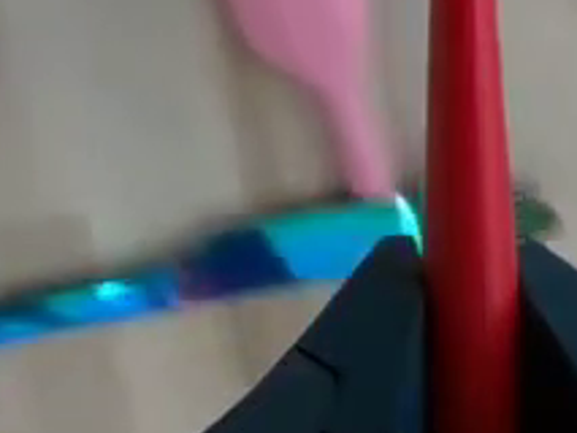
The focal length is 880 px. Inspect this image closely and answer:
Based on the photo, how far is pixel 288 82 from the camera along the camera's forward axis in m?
0.24

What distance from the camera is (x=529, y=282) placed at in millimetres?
91

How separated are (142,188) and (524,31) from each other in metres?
0.12

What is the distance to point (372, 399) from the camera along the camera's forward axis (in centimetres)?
6.8

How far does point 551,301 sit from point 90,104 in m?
0.17

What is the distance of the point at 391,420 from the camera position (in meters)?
0.07

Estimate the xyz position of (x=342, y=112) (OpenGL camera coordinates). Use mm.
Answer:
(15, 29, -244)

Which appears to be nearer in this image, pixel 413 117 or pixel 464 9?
pixel 464 9

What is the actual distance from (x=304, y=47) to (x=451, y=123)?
152 mm

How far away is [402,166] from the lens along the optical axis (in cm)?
25.5

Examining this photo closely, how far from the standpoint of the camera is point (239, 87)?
240 mm

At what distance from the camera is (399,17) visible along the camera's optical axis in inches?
9.52

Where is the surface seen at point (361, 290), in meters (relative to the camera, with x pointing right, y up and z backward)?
(0.008, -0.007, -0.089)

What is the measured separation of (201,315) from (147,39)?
7.9cm

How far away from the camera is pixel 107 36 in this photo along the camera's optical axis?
9.06 inches

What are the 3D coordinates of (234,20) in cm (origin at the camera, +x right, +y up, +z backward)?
(-1.4, 5.2, -23.4)

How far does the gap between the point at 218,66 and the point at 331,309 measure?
0.16 m

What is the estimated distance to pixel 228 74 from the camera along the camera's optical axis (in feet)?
0.78
